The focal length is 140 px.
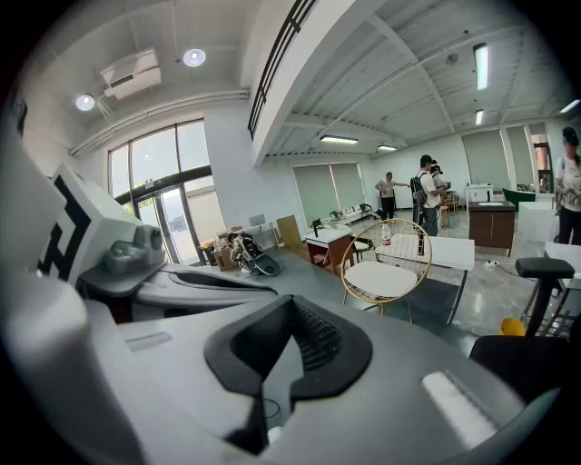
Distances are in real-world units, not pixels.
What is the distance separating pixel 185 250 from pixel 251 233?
1976mm

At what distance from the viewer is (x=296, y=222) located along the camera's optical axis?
13.736ft

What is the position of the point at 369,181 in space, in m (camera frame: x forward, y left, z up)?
(5.701, -3.547, 2.385)

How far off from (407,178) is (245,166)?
590.5cm

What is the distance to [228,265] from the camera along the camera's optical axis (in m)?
2.77

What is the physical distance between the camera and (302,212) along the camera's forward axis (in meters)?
4.31

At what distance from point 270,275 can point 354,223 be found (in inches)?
170.93

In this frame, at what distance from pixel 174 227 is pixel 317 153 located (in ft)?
16.83

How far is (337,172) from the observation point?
5.06m

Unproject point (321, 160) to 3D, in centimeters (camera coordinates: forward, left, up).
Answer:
(460.2, -105.1, 262.5)

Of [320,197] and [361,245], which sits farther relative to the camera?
[320,197]

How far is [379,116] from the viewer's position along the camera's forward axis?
225.0 centimetres

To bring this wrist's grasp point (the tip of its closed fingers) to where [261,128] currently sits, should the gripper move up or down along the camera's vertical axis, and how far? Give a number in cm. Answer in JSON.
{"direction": "up", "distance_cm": 202.2}

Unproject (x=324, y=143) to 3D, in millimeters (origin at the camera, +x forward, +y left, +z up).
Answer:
(3675, -955, 2675)

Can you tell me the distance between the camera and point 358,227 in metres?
4.66

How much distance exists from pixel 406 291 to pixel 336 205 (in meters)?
4.93

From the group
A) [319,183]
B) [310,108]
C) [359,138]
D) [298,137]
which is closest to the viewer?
[310,108]

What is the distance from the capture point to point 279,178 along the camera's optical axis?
3958mm

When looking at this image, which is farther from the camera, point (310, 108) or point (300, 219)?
point (300, 219)

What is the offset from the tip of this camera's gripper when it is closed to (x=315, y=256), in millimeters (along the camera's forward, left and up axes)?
(2060, -369, -339)

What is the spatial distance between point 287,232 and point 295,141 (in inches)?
98.73

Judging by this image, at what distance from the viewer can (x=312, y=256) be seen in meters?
2.11

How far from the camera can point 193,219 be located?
3299 millimetres

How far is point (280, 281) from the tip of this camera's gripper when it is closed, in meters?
1.87

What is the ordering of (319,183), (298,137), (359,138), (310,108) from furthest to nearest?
(319,183) > (359,138) > (298,137) > (310,108)

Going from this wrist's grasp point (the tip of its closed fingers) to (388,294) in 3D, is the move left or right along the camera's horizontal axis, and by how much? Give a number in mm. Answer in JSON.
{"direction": "right", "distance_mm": 419}

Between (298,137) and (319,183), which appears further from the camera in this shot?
(319,183)
